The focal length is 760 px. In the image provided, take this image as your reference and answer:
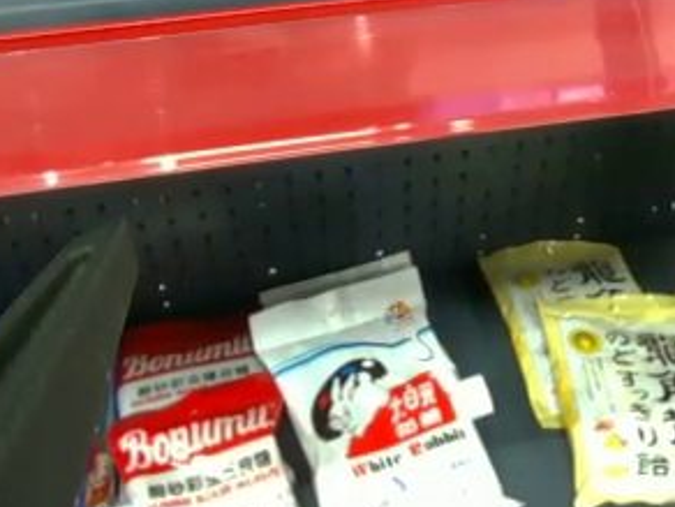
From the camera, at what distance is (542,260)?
693 mm

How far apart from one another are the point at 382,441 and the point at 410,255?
0.679 feet

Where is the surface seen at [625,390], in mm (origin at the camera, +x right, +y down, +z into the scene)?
(227, 107, 576)

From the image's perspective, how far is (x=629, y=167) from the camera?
69.3 cm

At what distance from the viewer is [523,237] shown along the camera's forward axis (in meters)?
0.715

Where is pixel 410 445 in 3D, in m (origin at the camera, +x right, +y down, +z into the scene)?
(0.055, 0.139, 0.541)

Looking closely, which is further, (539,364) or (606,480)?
(539,364)

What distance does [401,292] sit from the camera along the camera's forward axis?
2.024 feet

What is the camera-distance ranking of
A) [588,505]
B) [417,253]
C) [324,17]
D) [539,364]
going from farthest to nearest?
[417,253] > [539,364] > [588,505] > [324,17]

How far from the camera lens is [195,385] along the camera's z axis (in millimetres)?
606

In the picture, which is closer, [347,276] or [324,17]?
[324,17]

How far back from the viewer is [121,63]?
0.203 meters

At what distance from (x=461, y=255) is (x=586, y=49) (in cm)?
50.2

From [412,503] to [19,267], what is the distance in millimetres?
375

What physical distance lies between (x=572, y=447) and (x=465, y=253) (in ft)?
0.706

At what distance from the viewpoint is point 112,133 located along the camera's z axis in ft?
0.682

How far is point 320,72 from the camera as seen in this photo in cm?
21.0

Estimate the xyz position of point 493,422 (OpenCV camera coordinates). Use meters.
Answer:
(0.126, 0.134, 0.591)

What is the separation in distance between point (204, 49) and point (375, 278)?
1.349 feet

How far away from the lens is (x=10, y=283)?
65.0cm

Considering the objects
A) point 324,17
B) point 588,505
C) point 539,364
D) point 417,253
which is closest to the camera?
point 324,17

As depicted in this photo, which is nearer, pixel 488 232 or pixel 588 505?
pixel 588 505

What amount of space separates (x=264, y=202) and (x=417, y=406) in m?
0.219
